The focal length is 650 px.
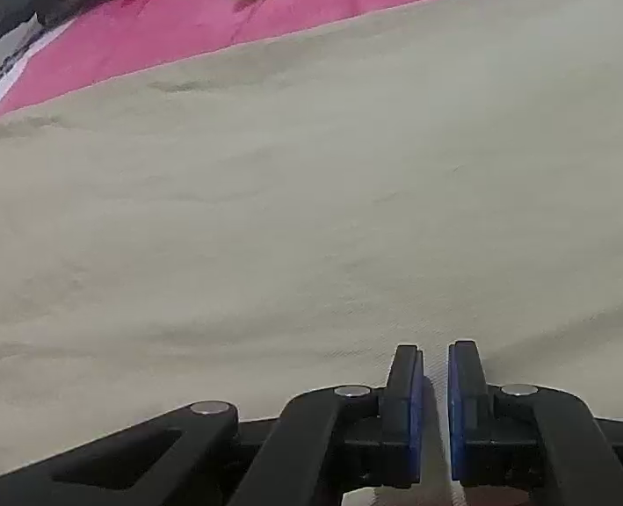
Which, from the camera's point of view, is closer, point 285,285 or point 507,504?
point 507,504

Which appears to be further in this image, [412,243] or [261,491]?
[412,243]

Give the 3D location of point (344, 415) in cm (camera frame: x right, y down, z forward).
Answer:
(0.4, 2.4, 9.5)

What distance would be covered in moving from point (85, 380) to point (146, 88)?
7.18 inches

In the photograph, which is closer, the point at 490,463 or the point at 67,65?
the point at 490,463

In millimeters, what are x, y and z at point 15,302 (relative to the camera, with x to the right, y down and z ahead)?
(-129, 23, 263)

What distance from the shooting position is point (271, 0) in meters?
0.402

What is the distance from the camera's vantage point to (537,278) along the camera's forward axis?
6.41 inches

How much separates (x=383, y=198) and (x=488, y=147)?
38 mm

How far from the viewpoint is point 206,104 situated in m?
0.307

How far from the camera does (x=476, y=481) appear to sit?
91 millimetres

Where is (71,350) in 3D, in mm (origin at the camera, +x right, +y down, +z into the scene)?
(-87, 36, 225)

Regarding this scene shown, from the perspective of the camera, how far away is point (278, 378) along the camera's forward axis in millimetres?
180

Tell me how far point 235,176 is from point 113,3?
409 mm

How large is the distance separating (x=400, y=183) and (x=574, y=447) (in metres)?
0.142

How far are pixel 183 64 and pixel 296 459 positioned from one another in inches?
11.34

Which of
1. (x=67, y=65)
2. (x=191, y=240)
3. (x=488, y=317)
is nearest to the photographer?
(x=488, y=317)

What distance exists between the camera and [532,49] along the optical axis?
0.225 metres

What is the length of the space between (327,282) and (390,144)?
0.195 feet

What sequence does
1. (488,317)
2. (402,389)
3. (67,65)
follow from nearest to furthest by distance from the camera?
(402,389), (488,317), (67,65)

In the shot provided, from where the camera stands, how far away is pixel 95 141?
0.329m

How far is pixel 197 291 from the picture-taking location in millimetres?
218

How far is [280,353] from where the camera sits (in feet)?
0.606
